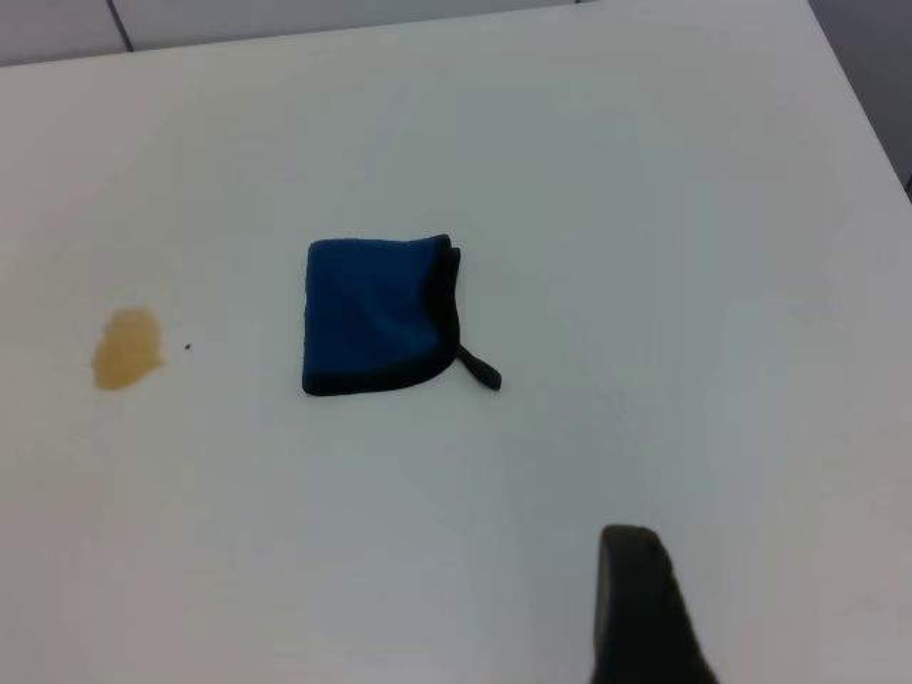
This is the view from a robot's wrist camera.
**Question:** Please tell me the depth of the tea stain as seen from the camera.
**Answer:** 60.2 cm

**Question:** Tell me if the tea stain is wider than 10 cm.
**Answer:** no

